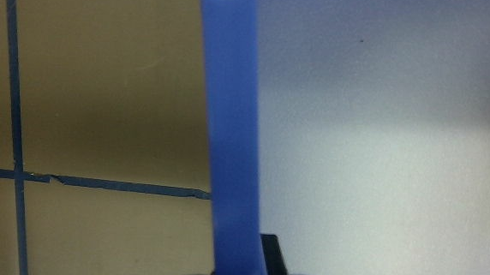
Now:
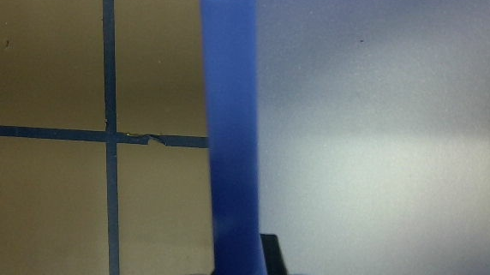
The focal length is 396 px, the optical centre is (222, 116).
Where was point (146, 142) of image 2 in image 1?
[48, 181]
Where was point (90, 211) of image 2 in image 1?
[2, 236]
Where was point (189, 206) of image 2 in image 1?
[85, 235]
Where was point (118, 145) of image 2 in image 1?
[25, 182]
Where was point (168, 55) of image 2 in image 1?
[65, 108]
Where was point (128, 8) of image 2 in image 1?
[30, 67]
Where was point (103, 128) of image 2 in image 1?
[11, 167]
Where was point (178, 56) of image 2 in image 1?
[73, 109]
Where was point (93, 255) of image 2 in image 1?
[6, 274]
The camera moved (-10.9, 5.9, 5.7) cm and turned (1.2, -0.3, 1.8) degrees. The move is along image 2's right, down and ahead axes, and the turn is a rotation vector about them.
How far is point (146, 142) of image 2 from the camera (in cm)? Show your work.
Same point in image 1: (48, 181)
Lens distortion: small
Without the rotation = (48, 181) rotated by (-1.2, 0.3, -1.8) degrees = (52, 195)
Shift in x = 52 - 146 = -94 px
Pixels from centre = 52 - 222 = -170 px
Depth = (focal length * move right - pixels from centre * move ahead) / shift = (396 * (-10.9) - (-170) * 5.7) / (-94) = (-4316.4 - (-969)) / (-94) = -3347.4 / (-94) = 35.6 cm
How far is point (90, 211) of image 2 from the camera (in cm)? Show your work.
Same point in image 1: (2, 236)
Lens distortion: small
Without the rotation = (2, 236) rotated by (-1.2, 0.3, -1.8) degrees = (7, 252)
Shift in x = 7 - 90 = -83 px
Pixels from centre = 7 - 222 = -215 px
Depth = (focal length * move right - pixels from centre * move ahead) / shift = (396 * (-10.9) - (-215) * 5.7) / (-83) = (-4316.4 - (-1225.5)) / (-83) = -3090.9 / (-83) = 37.2 cm
